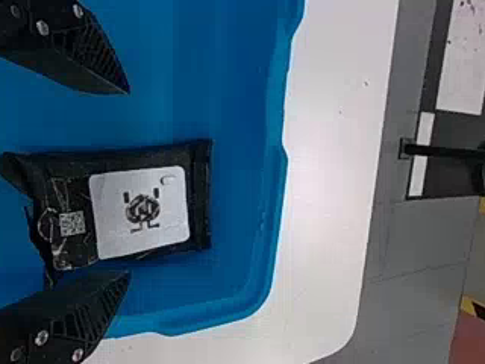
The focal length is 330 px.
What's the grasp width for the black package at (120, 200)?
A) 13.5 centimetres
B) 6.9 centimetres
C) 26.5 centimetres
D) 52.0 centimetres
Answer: B
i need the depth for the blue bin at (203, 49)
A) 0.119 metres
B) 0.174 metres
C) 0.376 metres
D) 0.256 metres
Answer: D
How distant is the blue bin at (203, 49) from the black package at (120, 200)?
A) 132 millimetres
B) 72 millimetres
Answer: A
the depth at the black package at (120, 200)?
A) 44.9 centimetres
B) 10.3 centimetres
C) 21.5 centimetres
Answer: C
